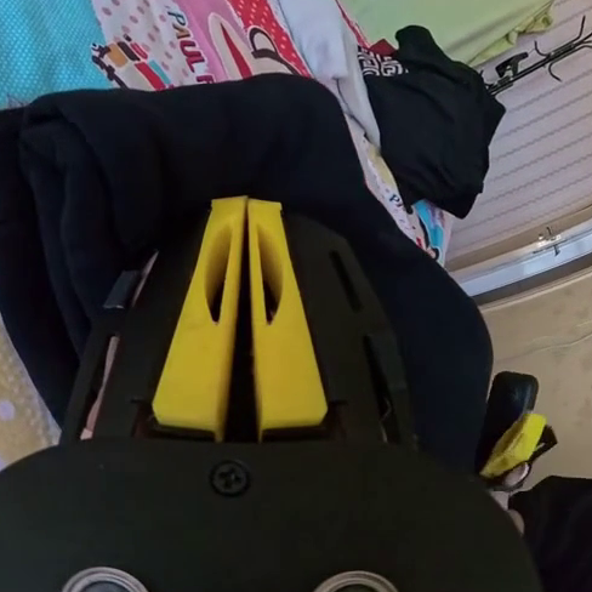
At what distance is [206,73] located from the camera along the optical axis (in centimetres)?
26.1

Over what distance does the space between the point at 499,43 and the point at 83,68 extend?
2.654 metres

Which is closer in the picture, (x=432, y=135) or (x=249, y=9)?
(x=249, y=9)

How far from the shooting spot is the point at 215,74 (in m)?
0.271

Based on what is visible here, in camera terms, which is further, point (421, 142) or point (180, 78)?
point (421, 142)

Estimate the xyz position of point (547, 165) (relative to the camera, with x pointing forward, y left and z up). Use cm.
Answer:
(203.7, -189.0, 81.9)

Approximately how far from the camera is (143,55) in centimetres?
20.1

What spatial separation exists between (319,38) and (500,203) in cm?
241.5

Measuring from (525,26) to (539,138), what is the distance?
802 millimetres

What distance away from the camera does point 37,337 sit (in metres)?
0.111

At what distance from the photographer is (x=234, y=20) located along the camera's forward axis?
0.332 meters

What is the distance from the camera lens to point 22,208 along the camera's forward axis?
10.4cm

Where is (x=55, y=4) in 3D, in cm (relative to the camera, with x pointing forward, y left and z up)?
(13.4, 16.2, 19.0)

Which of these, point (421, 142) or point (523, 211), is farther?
point (523, 211)

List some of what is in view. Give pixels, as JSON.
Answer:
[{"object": "black pants", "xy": [181, 151]}]

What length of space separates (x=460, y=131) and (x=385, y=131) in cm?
18.8

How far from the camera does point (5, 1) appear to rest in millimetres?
103

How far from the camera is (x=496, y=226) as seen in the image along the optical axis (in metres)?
2.401
